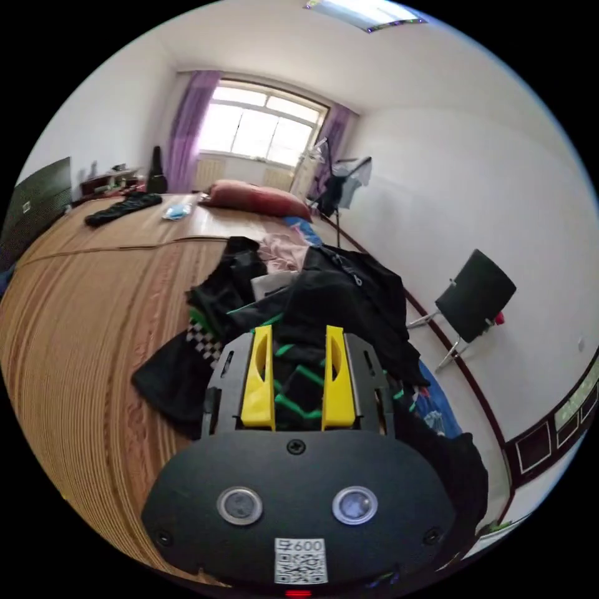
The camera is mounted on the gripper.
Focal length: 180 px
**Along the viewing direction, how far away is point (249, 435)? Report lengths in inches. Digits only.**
2

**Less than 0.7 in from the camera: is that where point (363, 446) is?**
Nope

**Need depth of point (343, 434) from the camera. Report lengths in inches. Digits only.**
2

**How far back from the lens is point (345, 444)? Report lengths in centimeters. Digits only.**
4

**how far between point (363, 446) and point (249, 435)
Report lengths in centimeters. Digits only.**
4

